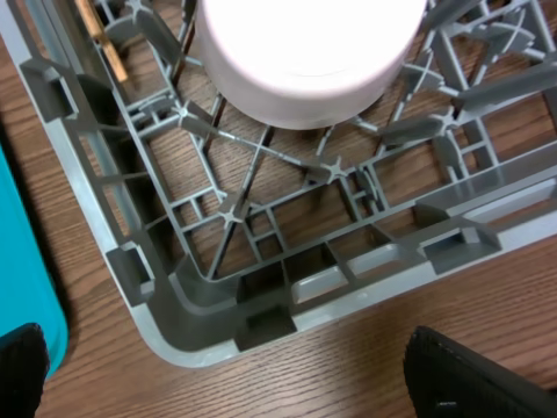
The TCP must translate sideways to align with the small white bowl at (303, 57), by 3.4 centimetres to the right.
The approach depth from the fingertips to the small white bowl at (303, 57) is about 10.6 centimetres.
